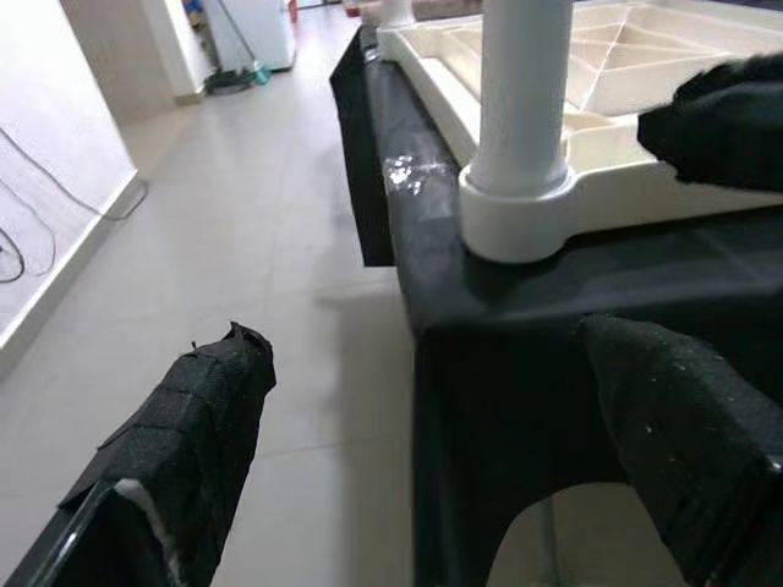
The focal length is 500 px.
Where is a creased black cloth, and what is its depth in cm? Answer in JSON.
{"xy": [697, 434], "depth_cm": 6.9}
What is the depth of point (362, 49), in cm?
70.8
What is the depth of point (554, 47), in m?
0.196
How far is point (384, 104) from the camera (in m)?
0.471
